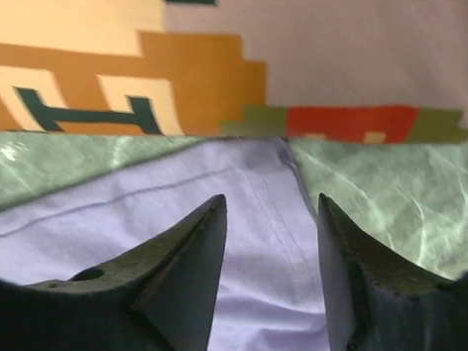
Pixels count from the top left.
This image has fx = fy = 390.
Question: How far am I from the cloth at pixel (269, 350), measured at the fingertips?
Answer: 12.6 centimeters

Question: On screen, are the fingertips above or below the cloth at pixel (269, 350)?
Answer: above

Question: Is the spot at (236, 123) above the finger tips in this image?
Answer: yes

